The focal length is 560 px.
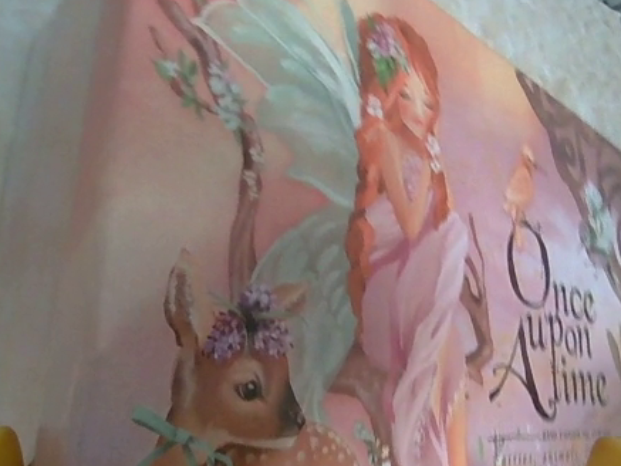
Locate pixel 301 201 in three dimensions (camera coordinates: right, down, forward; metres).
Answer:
(-0.002, -0.006, 0.110)

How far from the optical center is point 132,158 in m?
0.088

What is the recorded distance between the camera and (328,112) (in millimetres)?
122

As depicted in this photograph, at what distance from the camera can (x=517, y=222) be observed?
0.561 ft

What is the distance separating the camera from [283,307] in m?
0.101

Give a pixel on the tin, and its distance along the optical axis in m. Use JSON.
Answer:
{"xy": [283, 267], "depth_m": 0.103}

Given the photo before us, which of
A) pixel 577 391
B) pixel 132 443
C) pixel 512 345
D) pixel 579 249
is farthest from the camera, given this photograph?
pixel 579 249

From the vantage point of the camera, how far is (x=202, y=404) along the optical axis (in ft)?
0.283

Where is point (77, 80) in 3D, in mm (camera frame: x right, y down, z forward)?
(-45, -29, 107)

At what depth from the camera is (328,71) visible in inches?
4.89

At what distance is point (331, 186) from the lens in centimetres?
11.7

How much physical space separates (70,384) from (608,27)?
0.621 m

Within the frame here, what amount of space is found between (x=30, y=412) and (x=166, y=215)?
0.040m

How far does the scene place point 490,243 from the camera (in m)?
0.158

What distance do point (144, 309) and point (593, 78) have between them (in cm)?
51.7

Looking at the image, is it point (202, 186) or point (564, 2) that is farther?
point (564, 2)

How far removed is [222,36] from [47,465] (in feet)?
0.257
